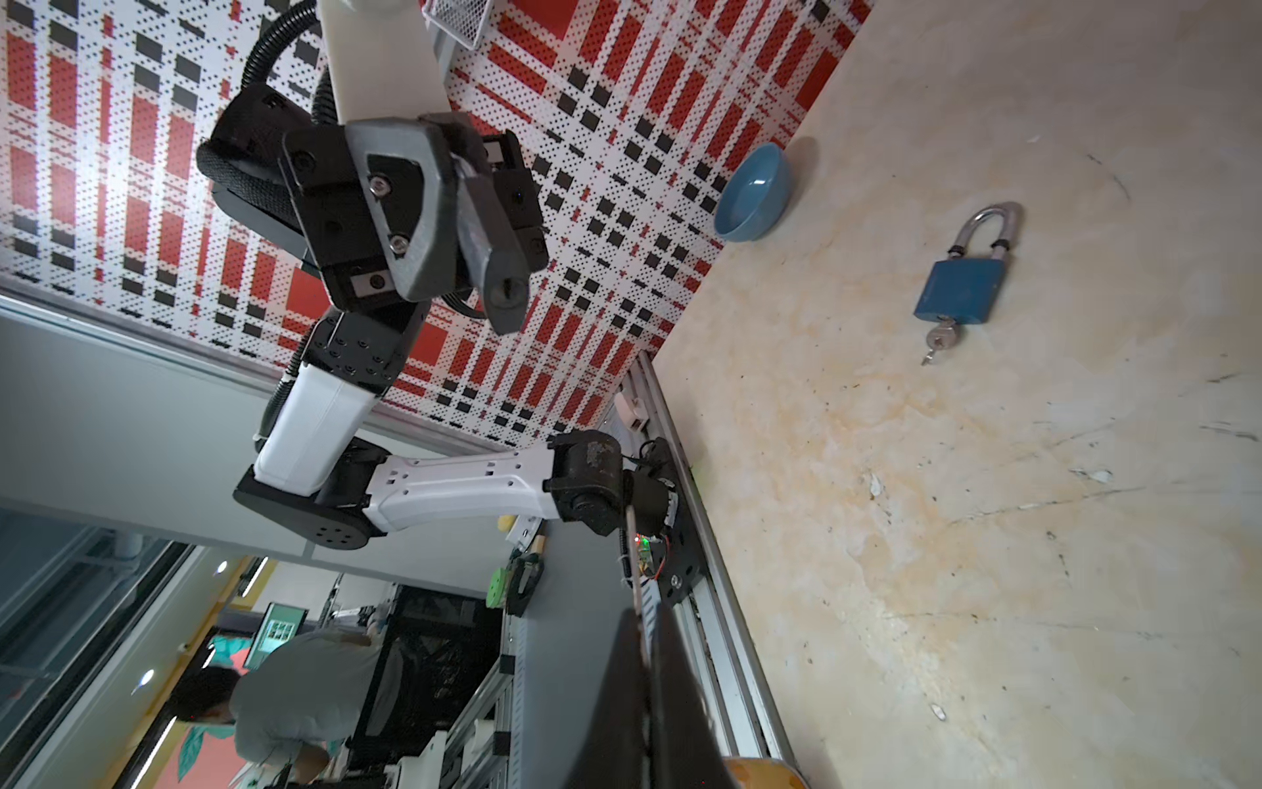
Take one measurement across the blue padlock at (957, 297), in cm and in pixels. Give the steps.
Real size ~ 10.6 cm
Endpoints: (935, 352), (996, 204)
Apparent size = sqrt((996 - 935)**2 + (352 - 204)**2) = 160 px
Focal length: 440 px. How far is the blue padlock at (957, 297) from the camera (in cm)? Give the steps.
Distance from the camera = focal length * real size / apparent size = 440 * 10.6 / 160 = 29.1 cm
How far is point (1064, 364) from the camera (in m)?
0.245
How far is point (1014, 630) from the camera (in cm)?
22.6
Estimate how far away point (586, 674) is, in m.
0.560
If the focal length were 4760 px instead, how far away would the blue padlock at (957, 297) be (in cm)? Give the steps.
Distance from the camera = focal length * real size / apparent size = 4760 * 10.6 / 160 = 315.4 cm
